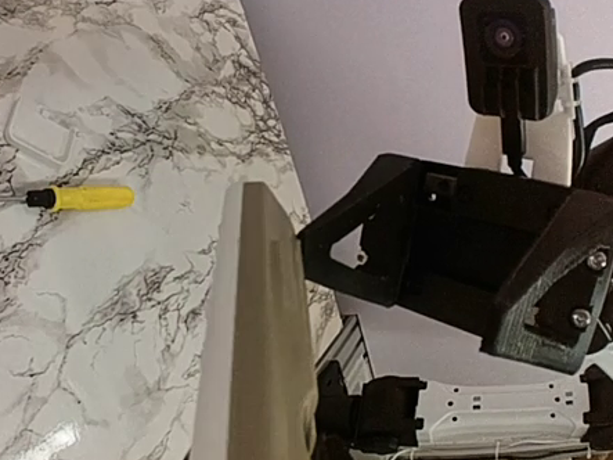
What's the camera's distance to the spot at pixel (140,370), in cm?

35.7 cm

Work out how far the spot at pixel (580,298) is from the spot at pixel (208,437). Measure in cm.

13.7 cm

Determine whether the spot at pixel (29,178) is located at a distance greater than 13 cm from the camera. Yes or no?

Yes

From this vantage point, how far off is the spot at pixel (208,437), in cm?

6.6 cm

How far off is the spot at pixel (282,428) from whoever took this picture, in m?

0.072 m

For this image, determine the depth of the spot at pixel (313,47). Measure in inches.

25.5 in

